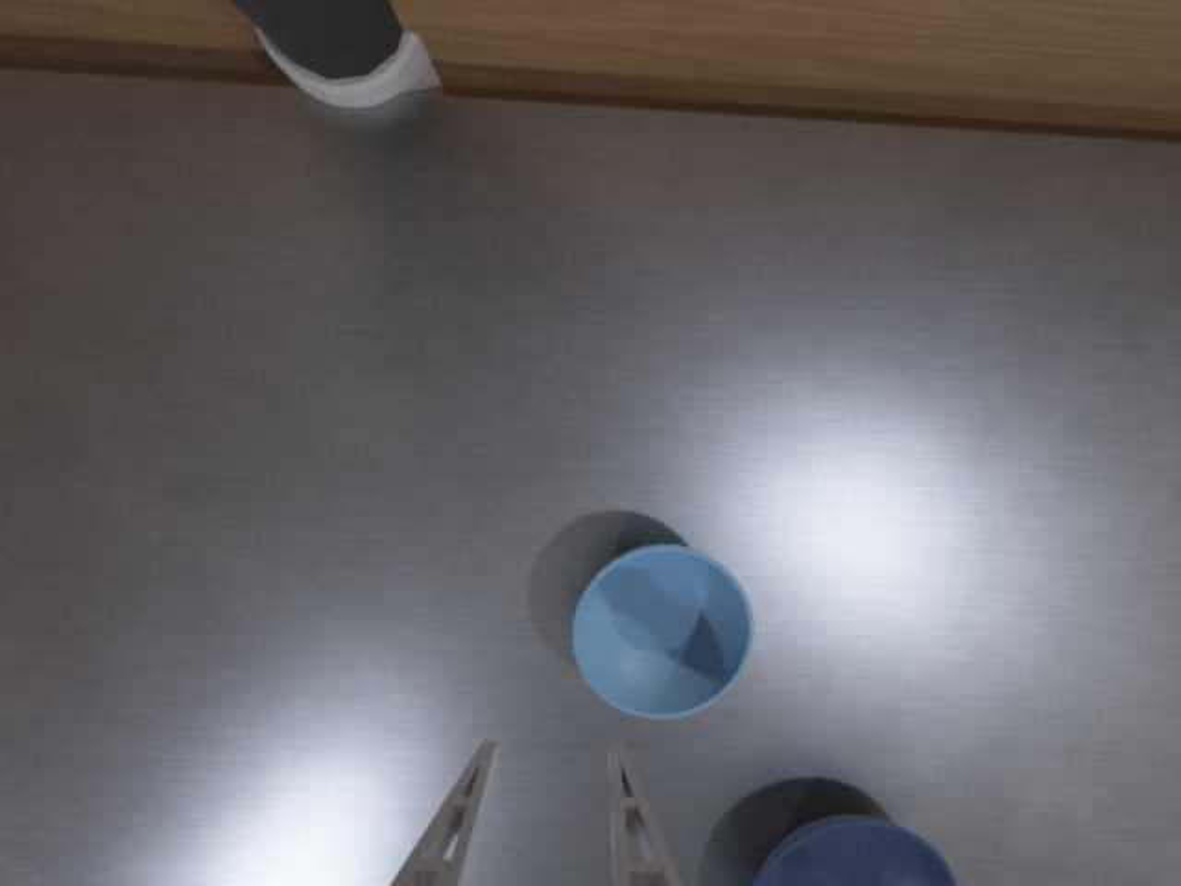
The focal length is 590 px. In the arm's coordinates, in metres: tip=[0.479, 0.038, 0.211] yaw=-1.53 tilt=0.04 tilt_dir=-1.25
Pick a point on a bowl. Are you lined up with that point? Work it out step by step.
Bowl: at (663, 632)
Going straight down, the gripper lands at: (561, 525)
Offset right in the image ≈ 0.064 m
Offset up in the image ≈ -0.070 m
Image right, in the arm's axes = (cos(yaw), sin(yaw)) = (cos(-1.53), sin(-1.53)) = (0.041, -0.999)
Image up, in the arm's axes = (-sin(yaw), cos(yaw)) = (0.999, 0.041)
Move = offset right × image right + offset up × image up = 0.064 × (0.041, -0.999) + (-0.070) × (0.999, 0.041) = (-0.067, -0.067) m
Goal = tip + move = (0.479, 0.038) + (-0.067, -0.067) = (0.412, -0.029) m
Distance to move = √((-0.067)² + (-0.067)²) = 0.095 m
Lined up (within 0.02 m)? 0.095 ≥ 0.02, so no
